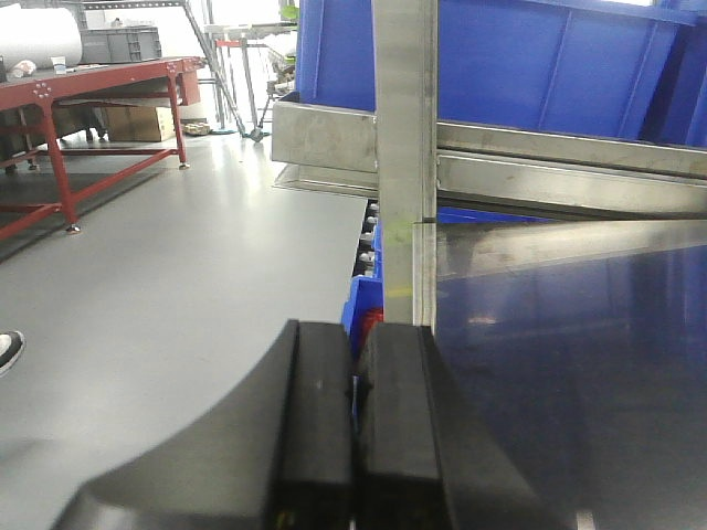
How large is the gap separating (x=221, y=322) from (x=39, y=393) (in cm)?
50.5

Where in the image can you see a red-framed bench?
(90, 89)

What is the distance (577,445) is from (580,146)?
0.390m

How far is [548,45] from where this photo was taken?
0.652 m

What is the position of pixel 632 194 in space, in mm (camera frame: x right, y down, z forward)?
(317, -50, 598)

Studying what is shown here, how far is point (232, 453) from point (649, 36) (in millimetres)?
730

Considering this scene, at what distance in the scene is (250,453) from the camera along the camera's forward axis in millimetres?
72

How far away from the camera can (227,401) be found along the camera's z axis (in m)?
0.088

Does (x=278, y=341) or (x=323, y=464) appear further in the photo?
(x=278, y=341)

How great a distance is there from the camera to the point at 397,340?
107 millimetres

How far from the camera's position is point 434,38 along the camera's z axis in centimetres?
53.2

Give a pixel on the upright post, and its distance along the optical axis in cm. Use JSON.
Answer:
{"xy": [403, 155], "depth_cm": 57.6}

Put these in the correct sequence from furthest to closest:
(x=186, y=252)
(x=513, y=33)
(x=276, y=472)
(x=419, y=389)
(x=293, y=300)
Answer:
(x=186, y=252)
(x=293, y=300)
(x=513, y=33)
(x=419, y=389)
(x=276, y=472)

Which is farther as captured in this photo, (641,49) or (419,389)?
(641,49)

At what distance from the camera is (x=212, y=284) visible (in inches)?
75.19

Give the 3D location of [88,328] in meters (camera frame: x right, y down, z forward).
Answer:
(-0.772, 0.269, 1.689)

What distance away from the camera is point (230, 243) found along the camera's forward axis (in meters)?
2.229

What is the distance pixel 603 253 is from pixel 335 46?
0.375 meters

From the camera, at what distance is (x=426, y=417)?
8.5 cm
